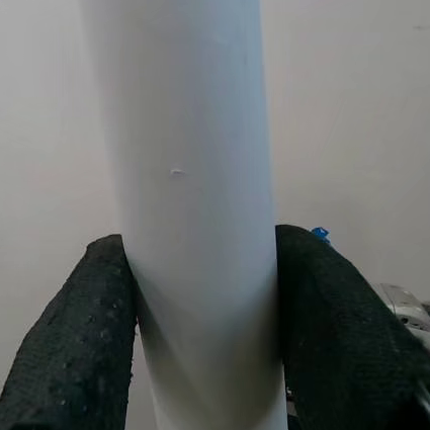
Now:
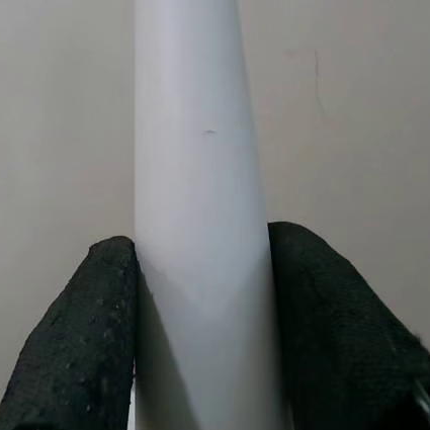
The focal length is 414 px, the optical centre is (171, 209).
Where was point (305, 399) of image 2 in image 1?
on the gripper
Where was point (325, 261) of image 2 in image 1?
on the gripper
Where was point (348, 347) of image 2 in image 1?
on the gripper
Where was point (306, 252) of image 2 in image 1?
on the gripper
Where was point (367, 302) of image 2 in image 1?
on the gripper
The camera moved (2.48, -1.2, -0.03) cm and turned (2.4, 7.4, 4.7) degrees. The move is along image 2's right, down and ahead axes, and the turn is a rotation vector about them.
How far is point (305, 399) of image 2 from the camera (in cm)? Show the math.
In image 1: it moves with the camera, so can't triangulate
Estimated depth ≈ 6.9 cm
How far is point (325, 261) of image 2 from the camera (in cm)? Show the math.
In image 1: it moves with the camera, so can't triangulate
Estimated depth ≈ 7.6 cm
